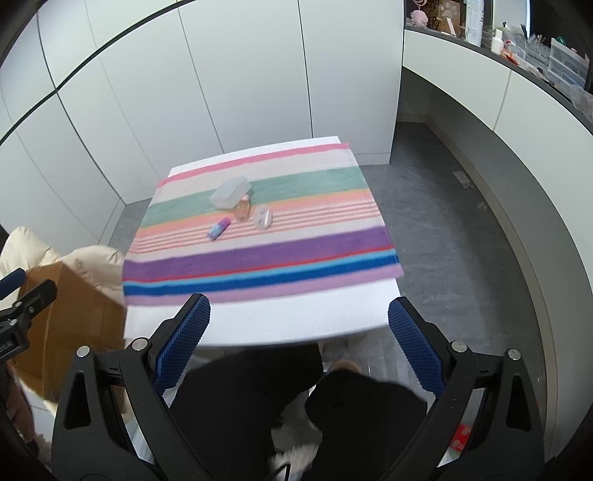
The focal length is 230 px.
Query: What's the as-the-crow-flies distance from the spot at (367, 301) to the spot at (131, 157)?
1) 55.1 inches
2) 108.9 inches
Result: 1
Query: distance camera the spot at (387, 259)
1) 24.8 inches
2) 40.0 inches
3) 15.3 inches
4) 64.6 inches
Result: 3
Query: the spot at (347, 52) vs the spot at (131, 157), which is further away
1) the spot at (131, 157)
2) the spot at (347, 52)
Result: 1
Query: What distance separates the spot at (275, 103) from the camera?
1) 8.4 inches
2) 73.8 inches
3) 35.8 inches
4) 17.4 inches
Result: 3
Query: what depth is the spot at (466, 377) at
1) 3.2 inches
2) 1.9 inches
Result: 2
Query: How far into the scene is the spot at (131, 224), counting from the camera?
1) 46.7 inches
2) 65.5 inches
Result: 1
Query: Quick check: how far is the spot at (466, 377) from the spot at (347, 52)?
1) 21.9 inches
2) 41.4 inches
Result: 2
